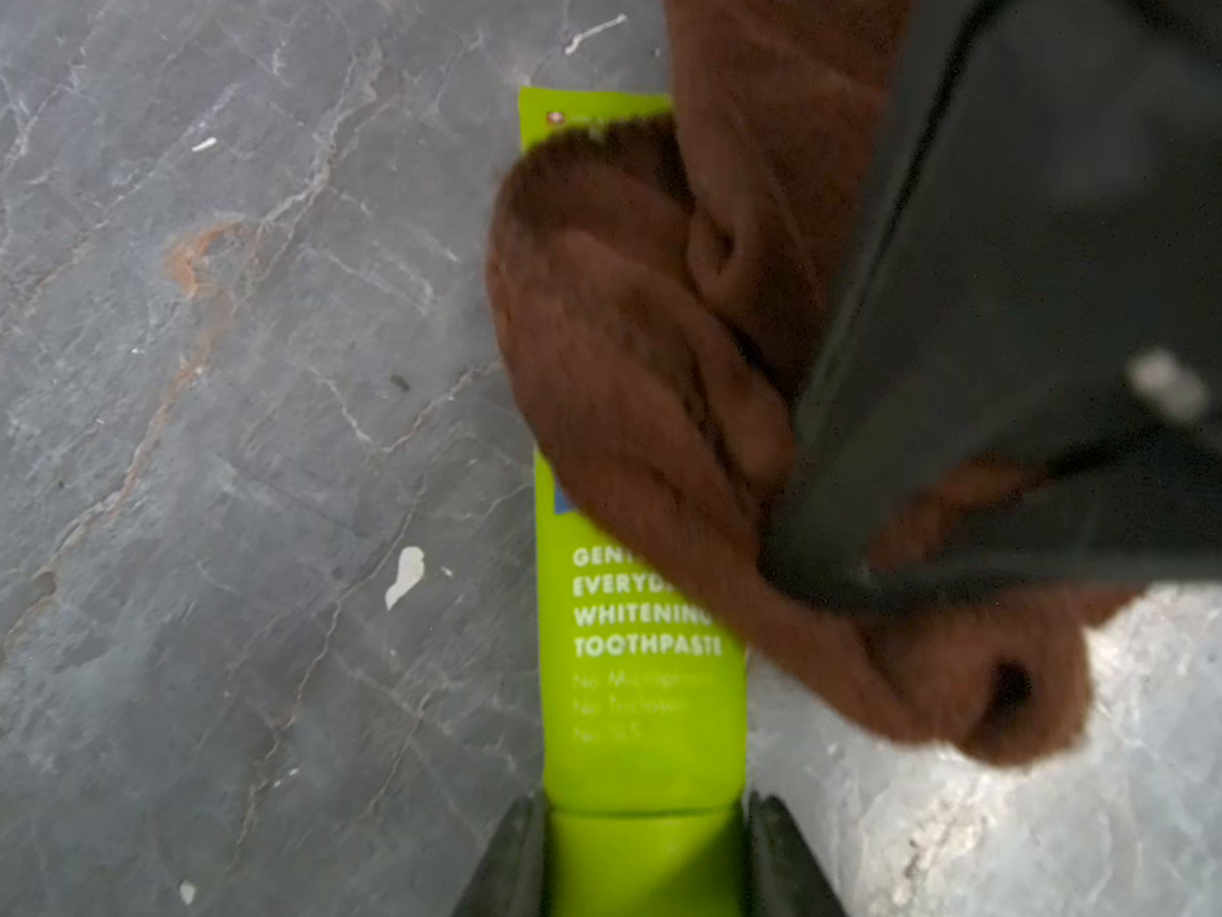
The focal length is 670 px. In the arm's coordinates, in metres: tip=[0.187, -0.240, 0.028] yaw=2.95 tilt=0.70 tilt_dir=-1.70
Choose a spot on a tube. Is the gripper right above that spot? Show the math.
Tube: at (630, 725)
Spot straight below the gripper: (644, 827)
Offset right in the image ≈ -0.002 m
Offset up in the image ≈ 0.014 m
Image right, in the arm's axes = (cos(yaw), sin(yaw)) = (cos(2.95), sin(2.95)) = (-0.982, 0.190)
Image up, in the arm's axes = (-sin(yaw), cos(yaw)) = (-0.190, -0.982)
Move = offset right × image right + offset up × image up = -0.002 × (-0.982, 0.190) + 0.014 × (-0.190, -0.982) = (-0.001, -0.014) m
New position = tip + move = (0.187, -0.240) + (-0.001, -0.014) = (0.186, -0.254) m
Distance to move = √((-0.001)² + (-0.014)²) = 0.014 m
Lined up (within 0.02 m)? 0.014 < 0.02, so yes
